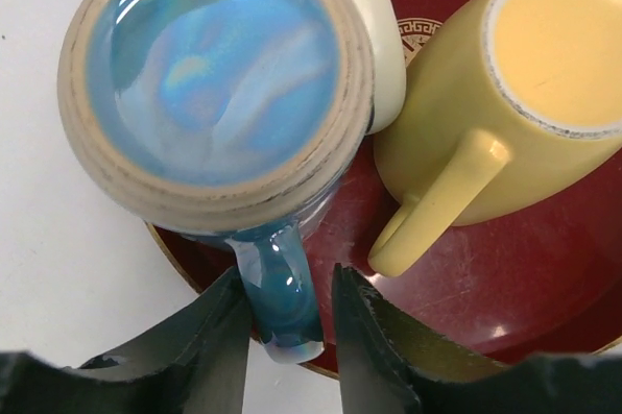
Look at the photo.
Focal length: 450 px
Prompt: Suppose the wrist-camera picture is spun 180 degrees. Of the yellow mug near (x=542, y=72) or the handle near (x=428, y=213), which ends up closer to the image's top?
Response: the handle

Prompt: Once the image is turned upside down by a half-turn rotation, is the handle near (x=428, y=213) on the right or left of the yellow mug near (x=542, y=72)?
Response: right

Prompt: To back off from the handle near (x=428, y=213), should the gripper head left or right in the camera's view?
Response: left

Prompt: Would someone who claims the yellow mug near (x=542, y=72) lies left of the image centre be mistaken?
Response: yes

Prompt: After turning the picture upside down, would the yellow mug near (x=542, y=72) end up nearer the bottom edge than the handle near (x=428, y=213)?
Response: yes

